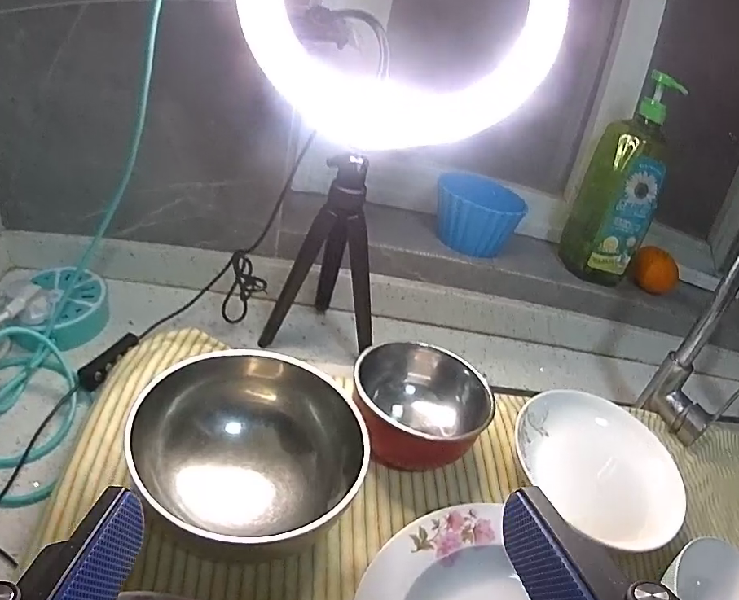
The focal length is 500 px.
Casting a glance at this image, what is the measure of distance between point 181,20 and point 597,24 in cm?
50.3

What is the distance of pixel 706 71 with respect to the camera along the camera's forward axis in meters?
0.58

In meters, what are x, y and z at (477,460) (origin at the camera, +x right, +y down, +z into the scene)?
(0.090, 0.130, 0.392)

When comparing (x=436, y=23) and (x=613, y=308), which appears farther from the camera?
(x=613, y=308)

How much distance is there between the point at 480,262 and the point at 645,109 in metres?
0.29

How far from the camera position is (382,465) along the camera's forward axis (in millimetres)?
367

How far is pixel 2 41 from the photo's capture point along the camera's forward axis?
0.38 metres

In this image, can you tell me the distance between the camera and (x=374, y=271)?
571 mm

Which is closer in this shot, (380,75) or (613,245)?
(380,75)

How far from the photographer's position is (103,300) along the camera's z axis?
466 mm

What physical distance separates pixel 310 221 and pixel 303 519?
36.7cm

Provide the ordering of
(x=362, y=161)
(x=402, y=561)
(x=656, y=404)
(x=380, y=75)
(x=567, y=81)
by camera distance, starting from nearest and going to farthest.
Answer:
(x=402, y=561), (x=380, y=75), (x=362, y=161), (x=656, y=404), (x=567, y=81)

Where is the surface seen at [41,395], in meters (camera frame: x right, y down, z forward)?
(-0.295, 0.080, 0.378)

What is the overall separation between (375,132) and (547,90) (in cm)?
34.4

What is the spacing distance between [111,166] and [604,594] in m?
0.56

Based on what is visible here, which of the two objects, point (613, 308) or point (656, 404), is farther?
point (613, 308)

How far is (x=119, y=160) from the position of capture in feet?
1.58

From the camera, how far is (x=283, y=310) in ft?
1.58

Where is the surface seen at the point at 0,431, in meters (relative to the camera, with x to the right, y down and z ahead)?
(-0.315, 0.106, 0.333)

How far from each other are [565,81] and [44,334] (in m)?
0.68

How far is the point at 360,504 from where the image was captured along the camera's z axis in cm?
33.2

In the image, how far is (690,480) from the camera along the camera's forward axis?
418 millimetres

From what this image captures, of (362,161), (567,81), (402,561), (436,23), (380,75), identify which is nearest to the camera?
(402,561)
